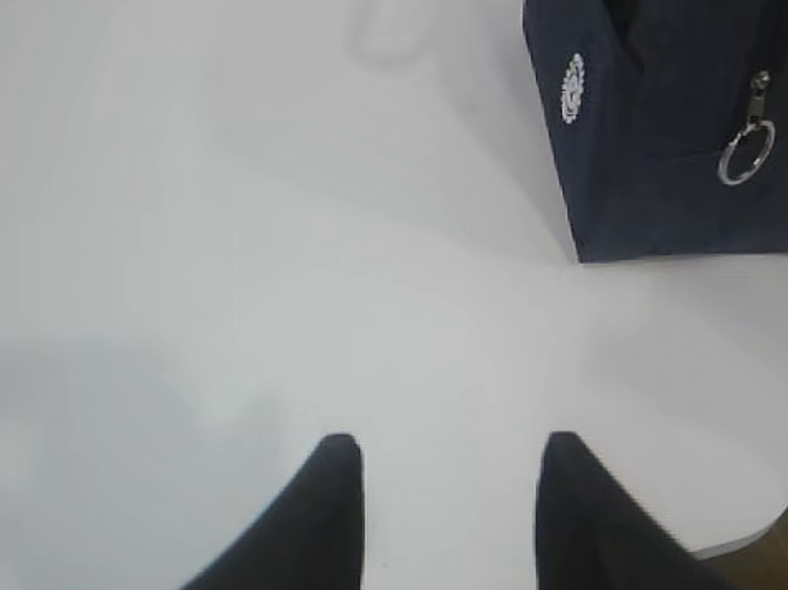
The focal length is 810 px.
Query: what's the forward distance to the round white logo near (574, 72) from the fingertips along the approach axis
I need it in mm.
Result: 318 millimetres.
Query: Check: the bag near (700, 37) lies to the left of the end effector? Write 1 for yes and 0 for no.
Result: 0
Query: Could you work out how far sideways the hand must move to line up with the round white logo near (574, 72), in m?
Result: Right by 0.066 metres.
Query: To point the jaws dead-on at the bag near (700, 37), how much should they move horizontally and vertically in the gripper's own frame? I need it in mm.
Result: Right by 97 millimetres, up by 49 millimetres.
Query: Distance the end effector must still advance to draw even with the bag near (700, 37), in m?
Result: 0.222 metres.
